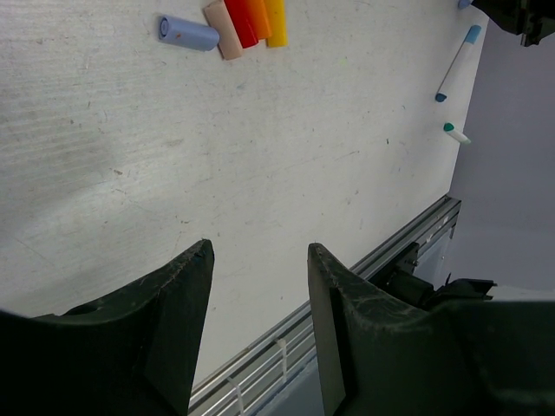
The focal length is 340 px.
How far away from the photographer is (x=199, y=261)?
12.7cm

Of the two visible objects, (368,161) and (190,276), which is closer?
(190,276)

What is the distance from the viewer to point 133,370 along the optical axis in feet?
0.227

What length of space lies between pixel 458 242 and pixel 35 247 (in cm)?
77.3

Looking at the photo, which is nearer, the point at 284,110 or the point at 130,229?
the point at 130,229

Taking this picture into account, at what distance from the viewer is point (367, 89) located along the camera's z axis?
0.333m

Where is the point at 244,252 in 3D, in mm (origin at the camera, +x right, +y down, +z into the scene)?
(-22, 34, 280)

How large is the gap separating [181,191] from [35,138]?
0.084 meters

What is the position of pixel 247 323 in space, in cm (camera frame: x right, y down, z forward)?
(-2.2, 10.4, 31.6)

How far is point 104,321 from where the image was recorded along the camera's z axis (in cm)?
6.3

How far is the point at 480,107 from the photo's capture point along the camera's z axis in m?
0.600

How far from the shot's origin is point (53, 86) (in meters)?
0.151

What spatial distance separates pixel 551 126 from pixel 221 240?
589 millimetres

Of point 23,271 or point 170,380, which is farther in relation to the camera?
point 23,271

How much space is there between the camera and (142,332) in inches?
2.90

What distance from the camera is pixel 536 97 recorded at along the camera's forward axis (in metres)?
0.543

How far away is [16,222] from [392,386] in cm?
17.5

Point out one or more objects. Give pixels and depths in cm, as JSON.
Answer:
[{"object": "green-tipped pen", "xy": [455, 133], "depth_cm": 53.2}]
